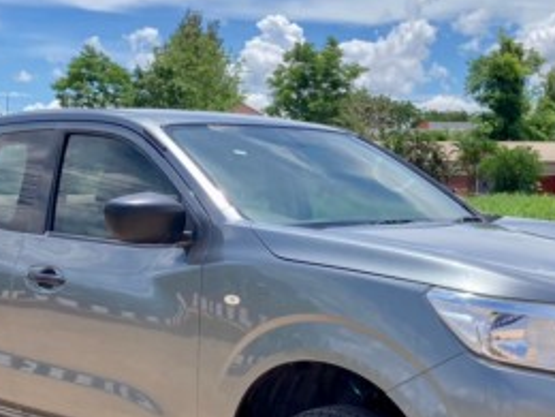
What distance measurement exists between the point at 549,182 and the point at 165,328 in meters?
66.9

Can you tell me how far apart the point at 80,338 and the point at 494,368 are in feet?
6.21

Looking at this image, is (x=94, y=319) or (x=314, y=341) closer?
(x=314, y=341)

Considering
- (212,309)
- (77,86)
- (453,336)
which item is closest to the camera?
(453,336)

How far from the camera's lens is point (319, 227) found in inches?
166

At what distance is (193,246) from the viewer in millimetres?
4173

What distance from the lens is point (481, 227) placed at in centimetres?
458

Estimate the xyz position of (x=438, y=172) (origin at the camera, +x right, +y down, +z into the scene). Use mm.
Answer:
(8425, -1870, 58149)

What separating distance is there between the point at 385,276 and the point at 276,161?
1211 millimetres

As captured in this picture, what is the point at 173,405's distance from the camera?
4.19 metres

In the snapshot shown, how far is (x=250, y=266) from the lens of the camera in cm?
397

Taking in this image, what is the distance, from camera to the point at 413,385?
3.46 metres

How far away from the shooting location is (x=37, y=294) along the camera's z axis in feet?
15.5

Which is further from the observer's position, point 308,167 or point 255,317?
point 308,167

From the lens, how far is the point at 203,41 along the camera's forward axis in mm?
57890

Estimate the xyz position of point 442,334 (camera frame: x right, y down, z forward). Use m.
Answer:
(0.52, 0.39, 3.44)

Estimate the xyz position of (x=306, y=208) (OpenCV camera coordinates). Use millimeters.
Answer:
(115, 2, 4429)

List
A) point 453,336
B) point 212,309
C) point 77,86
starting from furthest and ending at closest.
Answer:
point 77,86
point 212,309
point 453,336

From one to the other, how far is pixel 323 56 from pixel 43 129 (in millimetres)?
58713

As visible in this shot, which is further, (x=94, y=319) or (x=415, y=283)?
(x=94, y=319)

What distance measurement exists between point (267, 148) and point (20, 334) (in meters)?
1.35

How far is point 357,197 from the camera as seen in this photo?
4676 mm

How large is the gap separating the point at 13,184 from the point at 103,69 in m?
53.2
